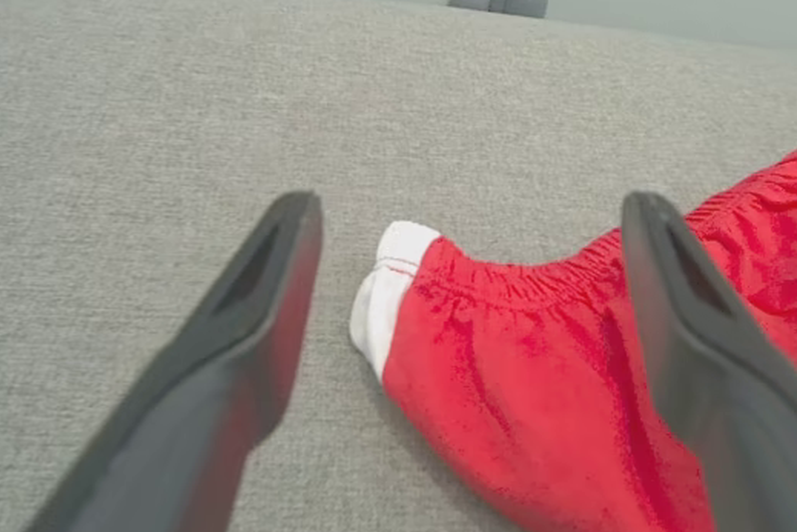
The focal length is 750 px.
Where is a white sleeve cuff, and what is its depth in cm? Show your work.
Pixel: (406, 239)
Edge pixels: (362, 350), (415, 223)
Size in pixels = sqrt((415 - 362)^2 + (350 - 223)^2) = 138 px
Physical size: about 4.1 cm
Depth = focal length * physical size / size in pixels = 750 * 4.1 / 138 = 22.3 cm
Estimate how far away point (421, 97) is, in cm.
34.0
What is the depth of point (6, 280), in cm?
22.8
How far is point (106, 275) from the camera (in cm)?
23.5
